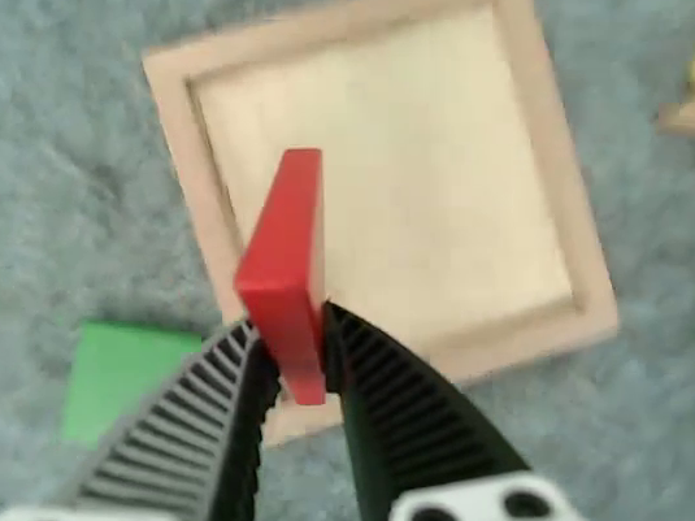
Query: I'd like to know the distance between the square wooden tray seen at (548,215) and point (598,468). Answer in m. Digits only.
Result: 0.080
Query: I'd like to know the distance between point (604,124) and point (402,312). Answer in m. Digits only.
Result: 0.078
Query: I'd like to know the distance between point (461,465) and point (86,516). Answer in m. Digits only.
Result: 0.049
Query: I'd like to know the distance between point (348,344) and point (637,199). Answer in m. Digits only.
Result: 0.105
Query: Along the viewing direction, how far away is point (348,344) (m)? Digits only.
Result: 0.113
